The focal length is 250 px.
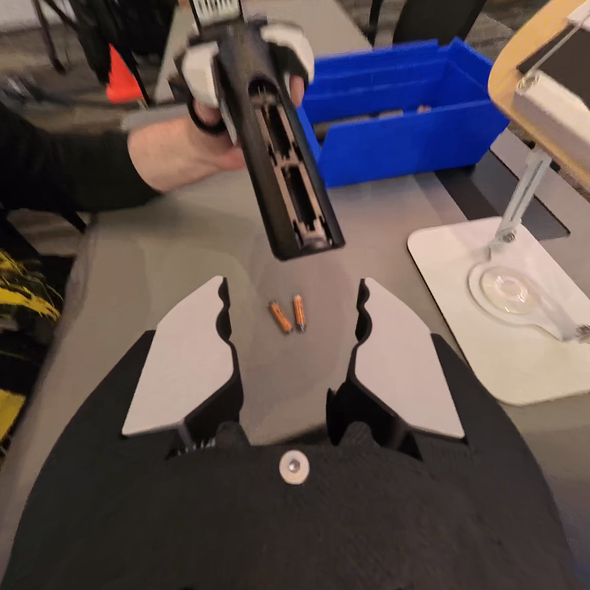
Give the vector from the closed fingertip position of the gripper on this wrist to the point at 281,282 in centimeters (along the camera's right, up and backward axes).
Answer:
(-1.8, 0.7, -18.1)

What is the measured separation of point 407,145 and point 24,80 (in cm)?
390.0

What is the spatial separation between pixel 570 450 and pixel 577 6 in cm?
36.4

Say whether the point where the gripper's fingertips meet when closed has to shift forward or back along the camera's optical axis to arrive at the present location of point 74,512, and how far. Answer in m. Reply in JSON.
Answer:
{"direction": "back", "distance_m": 0.098}

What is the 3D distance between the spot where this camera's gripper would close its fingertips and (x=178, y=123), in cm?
29.4

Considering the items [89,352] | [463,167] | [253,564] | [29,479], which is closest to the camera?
[253,564]

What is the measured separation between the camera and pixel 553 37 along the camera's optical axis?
0.199 m

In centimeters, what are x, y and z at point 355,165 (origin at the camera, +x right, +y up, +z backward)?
(9.1, 19.6, -37.4)

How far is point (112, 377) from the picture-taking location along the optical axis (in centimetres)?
7.1

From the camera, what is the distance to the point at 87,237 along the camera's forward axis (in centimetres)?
38.3

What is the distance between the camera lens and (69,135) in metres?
0.342

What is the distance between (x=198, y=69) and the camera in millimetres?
165

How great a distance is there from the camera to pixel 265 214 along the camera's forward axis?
0.488 feet

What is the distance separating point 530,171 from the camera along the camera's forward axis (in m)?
0.233

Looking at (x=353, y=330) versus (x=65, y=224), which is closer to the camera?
(x=353, y=330)

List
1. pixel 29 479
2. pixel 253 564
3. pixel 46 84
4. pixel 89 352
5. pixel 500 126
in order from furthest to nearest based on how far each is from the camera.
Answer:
pixel 46 84, pixel 500 126, pixel 89 352, pixel 29 479, pixel 253 564

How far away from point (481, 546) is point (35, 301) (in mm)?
411

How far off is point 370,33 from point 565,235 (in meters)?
1.413

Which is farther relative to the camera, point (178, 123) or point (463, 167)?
point (463, 167)

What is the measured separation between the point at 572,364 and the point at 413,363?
0.305 meters

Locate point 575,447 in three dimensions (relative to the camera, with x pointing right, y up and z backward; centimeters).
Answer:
(25.0, -13.6, -22.1)

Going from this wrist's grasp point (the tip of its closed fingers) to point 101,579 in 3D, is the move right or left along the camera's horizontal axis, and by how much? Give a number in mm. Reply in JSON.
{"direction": "left", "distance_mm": 29}

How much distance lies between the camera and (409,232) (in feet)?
1.168

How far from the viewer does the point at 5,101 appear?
7.854ft

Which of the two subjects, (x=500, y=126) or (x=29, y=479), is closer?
(x=29, y=479)

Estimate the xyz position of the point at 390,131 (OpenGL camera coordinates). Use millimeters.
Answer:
(128, 220, -333)

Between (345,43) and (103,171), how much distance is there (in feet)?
3.365
